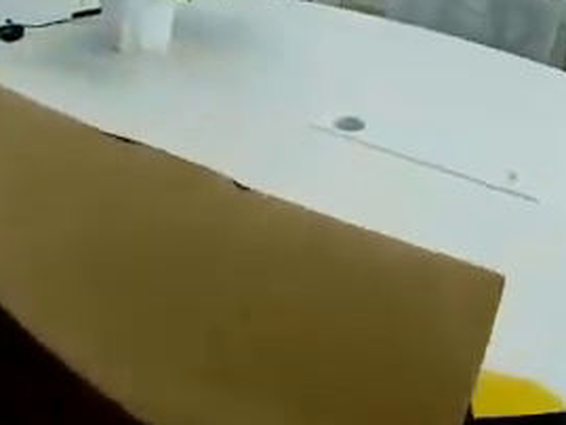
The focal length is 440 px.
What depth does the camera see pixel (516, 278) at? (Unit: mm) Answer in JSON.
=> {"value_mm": 345}
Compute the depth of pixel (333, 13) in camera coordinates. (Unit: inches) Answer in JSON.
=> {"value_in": 39.8}
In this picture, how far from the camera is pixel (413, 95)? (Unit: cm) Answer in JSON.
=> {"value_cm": 63.4}
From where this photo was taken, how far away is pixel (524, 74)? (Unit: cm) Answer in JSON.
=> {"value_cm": 77.0}
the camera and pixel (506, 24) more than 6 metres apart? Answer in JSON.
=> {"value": false}
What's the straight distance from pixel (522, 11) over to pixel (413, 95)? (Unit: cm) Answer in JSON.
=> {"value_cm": 213.5}
